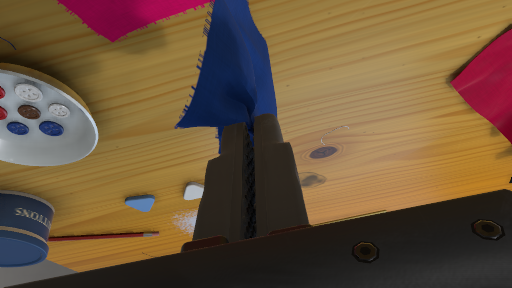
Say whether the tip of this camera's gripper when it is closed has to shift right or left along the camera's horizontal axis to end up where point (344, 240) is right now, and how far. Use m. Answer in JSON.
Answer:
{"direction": "right", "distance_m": 0.018}

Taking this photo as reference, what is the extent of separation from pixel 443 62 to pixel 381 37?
0.075 m

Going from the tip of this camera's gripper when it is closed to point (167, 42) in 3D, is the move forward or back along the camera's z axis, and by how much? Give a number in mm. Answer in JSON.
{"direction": "forward", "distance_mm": 93}

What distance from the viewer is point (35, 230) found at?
1.223 ft

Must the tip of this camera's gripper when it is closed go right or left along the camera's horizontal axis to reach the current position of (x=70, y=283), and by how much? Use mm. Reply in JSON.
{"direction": "left", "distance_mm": 39}

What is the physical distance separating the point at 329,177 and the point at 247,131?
12.09 inches

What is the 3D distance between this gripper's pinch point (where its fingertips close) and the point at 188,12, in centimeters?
12.6

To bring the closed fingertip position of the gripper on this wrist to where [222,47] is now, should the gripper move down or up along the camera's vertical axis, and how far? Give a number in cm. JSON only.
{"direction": "up", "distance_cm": 3.1}

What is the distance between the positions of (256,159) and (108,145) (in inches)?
10.45

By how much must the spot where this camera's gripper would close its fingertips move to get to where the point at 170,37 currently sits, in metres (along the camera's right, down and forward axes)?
(-0.064, -0.077, 0.090)

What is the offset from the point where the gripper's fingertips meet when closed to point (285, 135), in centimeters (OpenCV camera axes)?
(3.3, -0.5, 19.9)

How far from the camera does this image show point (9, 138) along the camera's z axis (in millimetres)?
299

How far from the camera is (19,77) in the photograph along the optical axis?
9.88 inches

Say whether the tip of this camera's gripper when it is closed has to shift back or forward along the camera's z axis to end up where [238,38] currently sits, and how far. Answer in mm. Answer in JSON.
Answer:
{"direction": "back", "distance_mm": 21}

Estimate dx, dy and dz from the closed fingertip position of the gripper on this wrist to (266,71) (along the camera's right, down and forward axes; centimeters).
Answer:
(0.8, -4.2, 5.0)

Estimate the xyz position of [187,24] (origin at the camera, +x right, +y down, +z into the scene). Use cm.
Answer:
(-5.0, -8.8, 23.5)

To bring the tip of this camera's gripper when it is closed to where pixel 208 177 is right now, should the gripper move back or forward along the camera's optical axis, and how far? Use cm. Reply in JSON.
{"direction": "back", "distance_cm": 4.0}

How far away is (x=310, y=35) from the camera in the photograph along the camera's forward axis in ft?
0.834

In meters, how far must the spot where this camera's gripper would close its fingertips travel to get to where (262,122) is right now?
0.016

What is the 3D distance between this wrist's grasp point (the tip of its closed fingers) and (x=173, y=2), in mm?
128
